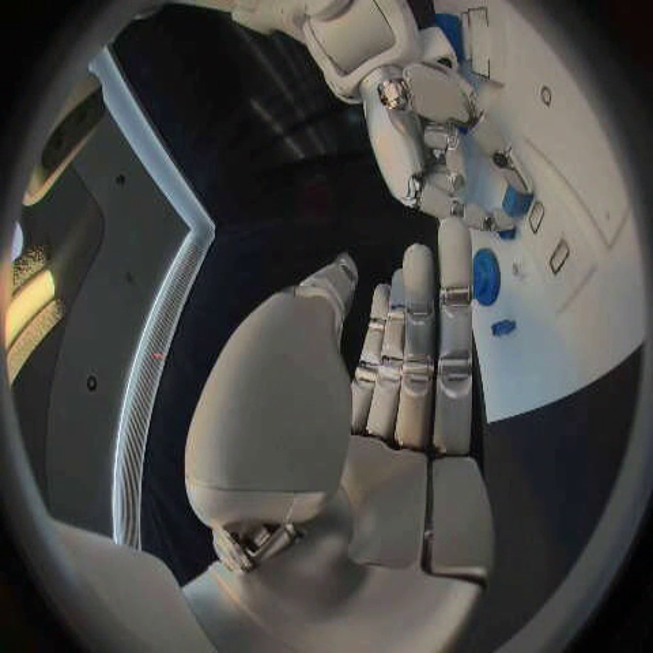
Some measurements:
[request] Between the surface at x=246, y=200 and the surface at x=245, y=170, how far is it?
a. 0.16 m
b. 0.24 m
[reply] b
[request] Between the surface at x=323, y=168 and the surface at x=226, y=221, how far is it?
a. 0.48 m
b. 2.13 m
c. 1.02 m
[reply] c
[request] Between the surface at x=305, y=148 and the surface at x=216, y=321, how far is it?
a. 5.07 m
b. 1.19 m
c. 1.93 m
d. 3.13 m
[reply] b
[request] Along the viewing direction, how far away is the surface at x=226, y=221?
a. 2.19 m
b. 1.53 m
[reply] b
[request] Give me the depth of the surface at x=173, y=310.
a. 0.74 m
b. 1.62 m
c. 1.10 m
[reply] c
[request] From the viewpoint of this shot, is the surface at x=216, y=321 under 0.51 m away?
a. No
b. Yes
[reply] a
[request] The surface at x=323, y=168 vs the surface at x=246, y=200, which is nearer the lens?
a. the surface at x=323, y=168
b. the surface at x=246, y=200
[reply] a
